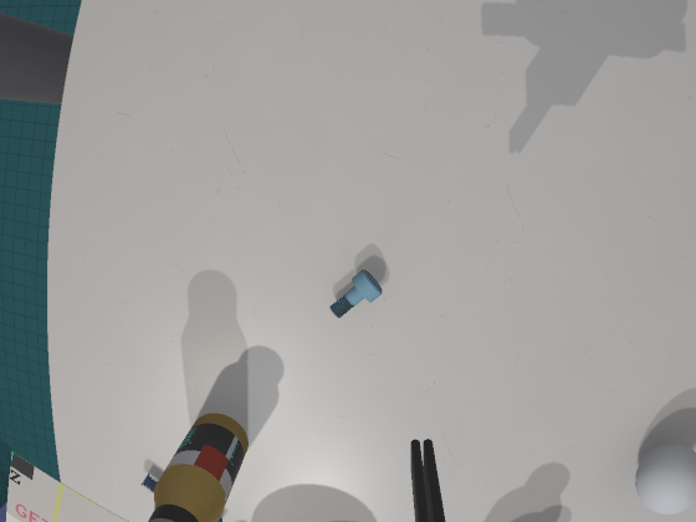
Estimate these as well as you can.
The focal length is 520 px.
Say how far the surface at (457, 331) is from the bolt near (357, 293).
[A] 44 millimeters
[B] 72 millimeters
[B] 72 millimeters
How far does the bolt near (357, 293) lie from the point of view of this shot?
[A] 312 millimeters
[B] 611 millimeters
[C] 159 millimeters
[A] 312 millimeters
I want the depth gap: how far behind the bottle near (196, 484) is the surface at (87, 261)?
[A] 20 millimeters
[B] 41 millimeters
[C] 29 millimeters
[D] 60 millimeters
[D] 60 millimeters
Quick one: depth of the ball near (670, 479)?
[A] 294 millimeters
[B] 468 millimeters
[A] 294 millimeters
